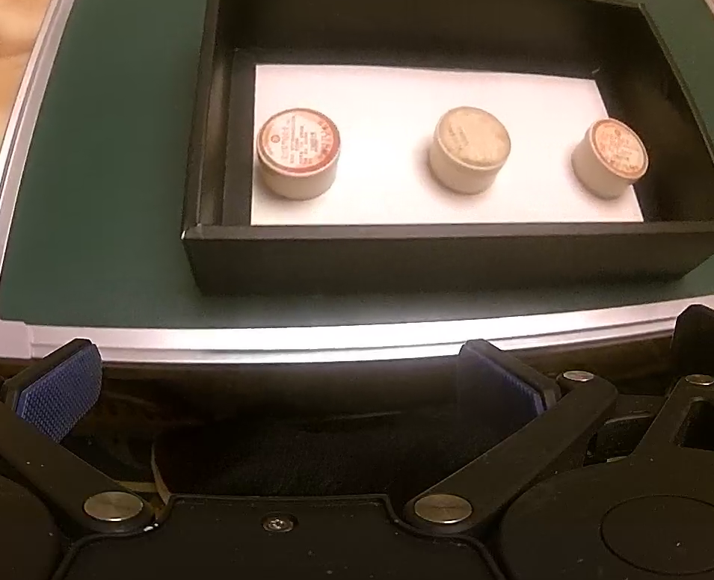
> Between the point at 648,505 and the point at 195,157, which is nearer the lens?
The nearer one is the point at 648,505.
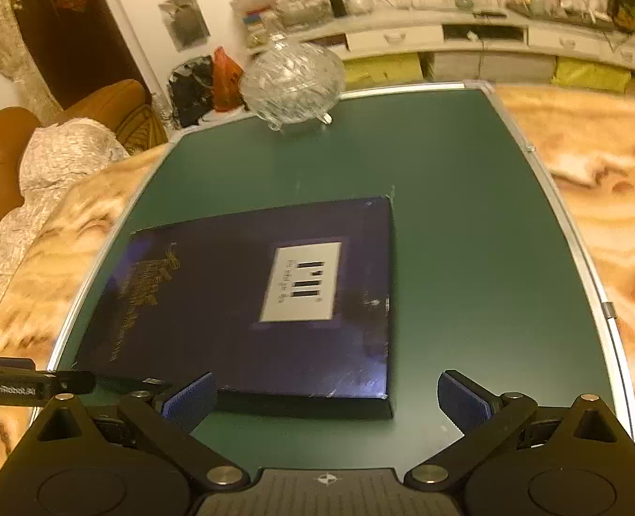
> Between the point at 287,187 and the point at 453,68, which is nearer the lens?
The nearer one is the point at 287,187.
